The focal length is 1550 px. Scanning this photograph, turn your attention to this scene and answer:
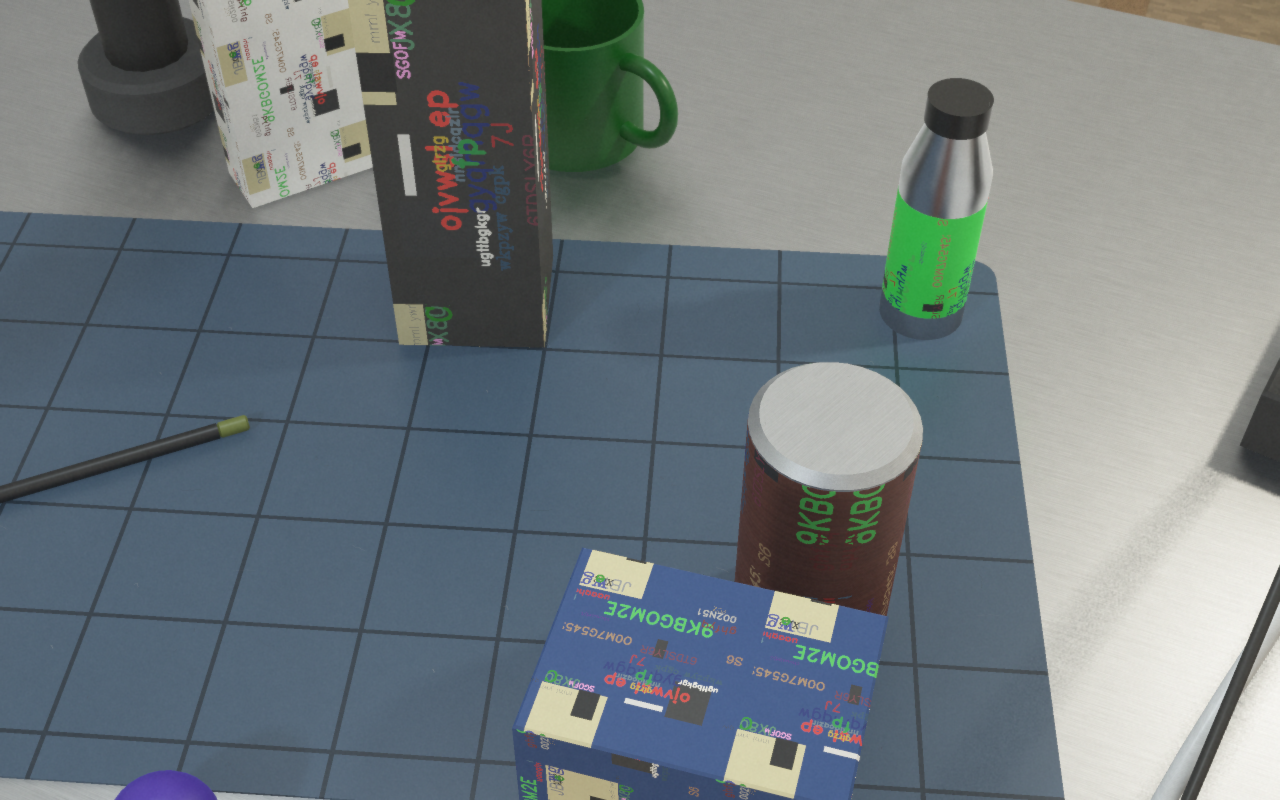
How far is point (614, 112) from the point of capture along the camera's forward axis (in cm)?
86.3

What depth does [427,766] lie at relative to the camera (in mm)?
618

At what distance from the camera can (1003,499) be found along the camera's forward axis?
0.715 m

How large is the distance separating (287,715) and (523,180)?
0.841 feet

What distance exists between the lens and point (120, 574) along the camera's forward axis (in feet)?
2.241

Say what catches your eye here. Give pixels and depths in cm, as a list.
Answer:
- mug [599, 84]: 84.4 cm

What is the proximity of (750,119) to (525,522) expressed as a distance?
0.330 metres

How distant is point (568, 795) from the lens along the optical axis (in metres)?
0.451

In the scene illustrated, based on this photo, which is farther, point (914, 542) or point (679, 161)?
point (679, 161)

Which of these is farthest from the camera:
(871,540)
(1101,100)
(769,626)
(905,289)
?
(1101,100)

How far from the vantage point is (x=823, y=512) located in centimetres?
57.4

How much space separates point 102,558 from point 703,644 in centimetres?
35.1

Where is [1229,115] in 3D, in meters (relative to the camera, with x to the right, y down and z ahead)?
(0.351, -0.170, 0.924)

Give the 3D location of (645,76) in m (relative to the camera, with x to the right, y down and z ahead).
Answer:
(0.003, -0.174, 0.834)

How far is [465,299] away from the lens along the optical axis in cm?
75.9

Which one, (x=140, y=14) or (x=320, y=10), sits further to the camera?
(x=140, y=14)

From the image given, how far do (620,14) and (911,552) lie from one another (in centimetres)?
37.0

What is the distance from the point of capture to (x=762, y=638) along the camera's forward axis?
0.453 m
